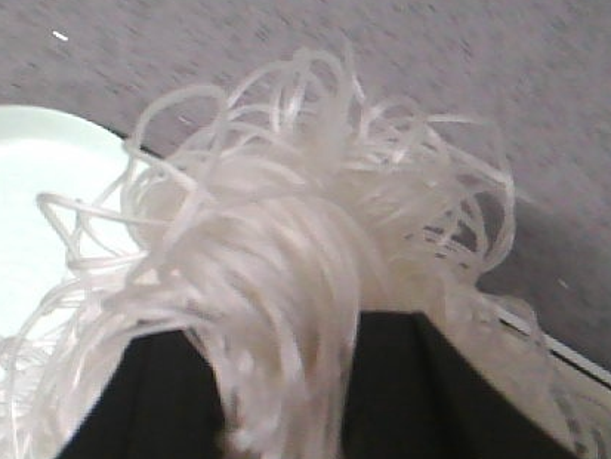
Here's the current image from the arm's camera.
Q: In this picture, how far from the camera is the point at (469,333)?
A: 6.8 in
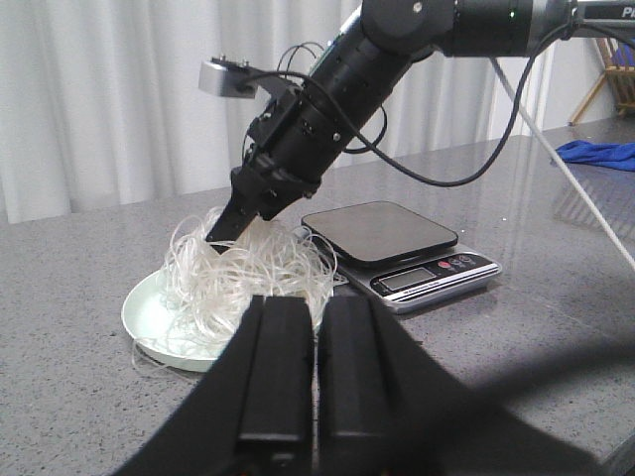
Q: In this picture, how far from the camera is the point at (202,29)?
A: 29.0 in
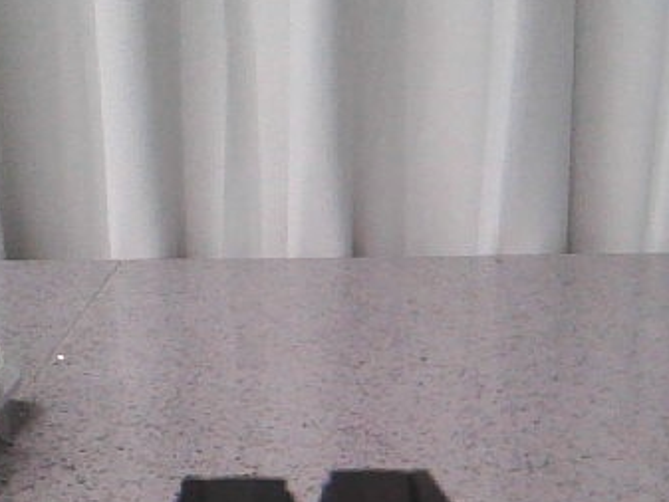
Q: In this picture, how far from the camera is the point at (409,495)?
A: 4.2 in
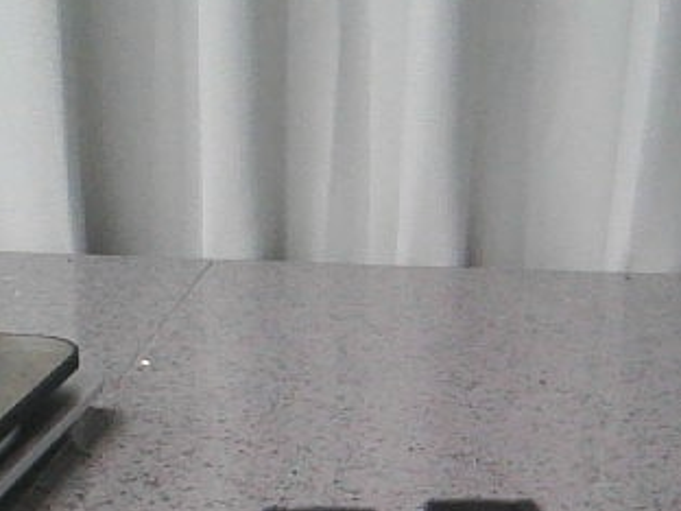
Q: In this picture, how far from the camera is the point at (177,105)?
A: 29.5 in
